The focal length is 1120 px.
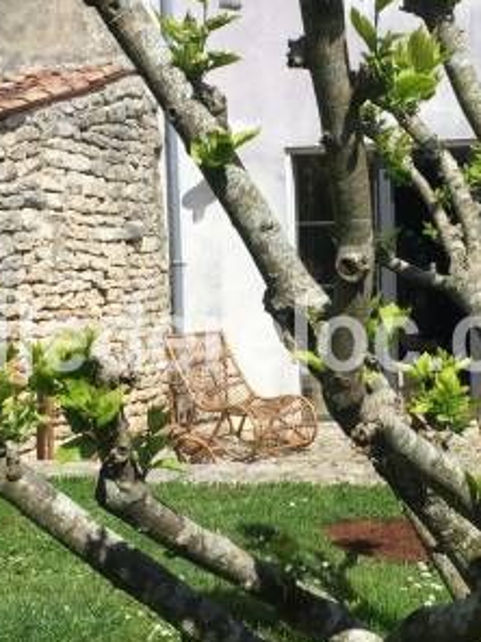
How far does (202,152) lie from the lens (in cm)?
208

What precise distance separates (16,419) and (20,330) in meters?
7.54

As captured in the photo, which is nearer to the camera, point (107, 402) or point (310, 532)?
point (107, 402)

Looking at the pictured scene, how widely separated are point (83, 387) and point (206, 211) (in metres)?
8.63

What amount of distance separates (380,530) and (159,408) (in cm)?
470

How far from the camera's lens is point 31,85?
34.8 ft

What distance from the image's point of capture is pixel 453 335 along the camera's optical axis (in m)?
10.4

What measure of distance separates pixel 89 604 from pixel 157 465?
3.25 metres

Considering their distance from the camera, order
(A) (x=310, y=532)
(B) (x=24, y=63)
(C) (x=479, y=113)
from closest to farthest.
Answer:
(C) (x=479, y=113)
(A) (x=310, y=532)
(B) (x=24, y=63)

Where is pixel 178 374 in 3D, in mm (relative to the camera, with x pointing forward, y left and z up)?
(10284, 561, -487)

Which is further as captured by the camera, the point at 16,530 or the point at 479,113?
the point at 16,530

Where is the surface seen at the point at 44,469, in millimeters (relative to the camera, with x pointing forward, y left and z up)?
(9131, 1576, -1199)

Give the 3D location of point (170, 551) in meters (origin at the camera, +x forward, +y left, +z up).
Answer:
(2.49, 0.16, -0.51)

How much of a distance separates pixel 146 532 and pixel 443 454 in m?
0.69

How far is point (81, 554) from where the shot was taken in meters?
2.47

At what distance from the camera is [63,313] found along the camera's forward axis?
34.0 feet

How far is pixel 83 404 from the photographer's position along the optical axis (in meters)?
2.19

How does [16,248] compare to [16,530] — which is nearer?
[16,530]

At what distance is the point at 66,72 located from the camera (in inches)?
441

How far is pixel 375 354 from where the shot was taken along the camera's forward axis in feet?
7.17

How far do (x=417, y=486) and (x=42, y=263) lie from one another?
26.7 ft

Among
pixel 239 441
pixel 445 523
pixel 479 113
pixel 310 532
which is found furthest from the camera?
pixel 239 441

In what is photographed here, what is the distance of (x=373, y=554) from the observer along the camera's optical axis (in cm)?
621
